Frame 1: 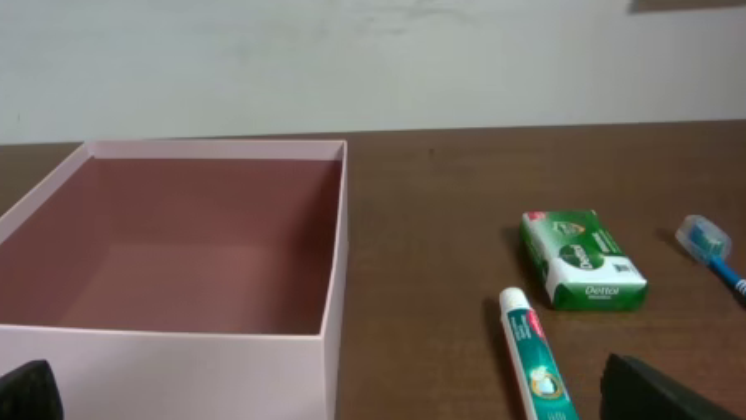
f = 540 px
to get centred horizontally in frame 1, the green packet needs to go left.
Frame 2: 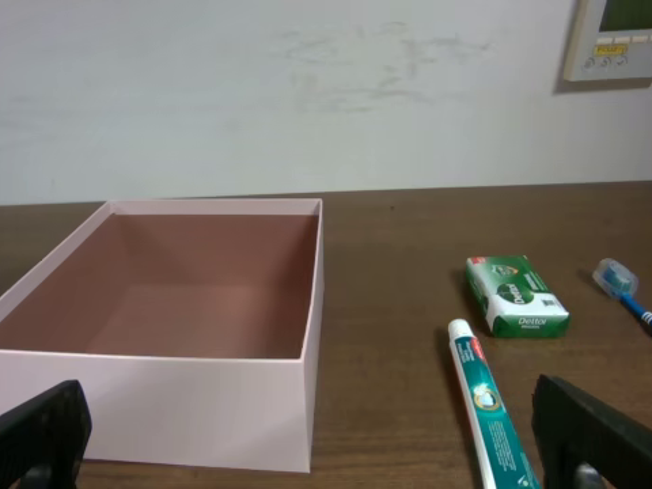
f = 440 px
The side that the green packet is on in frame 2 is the right.
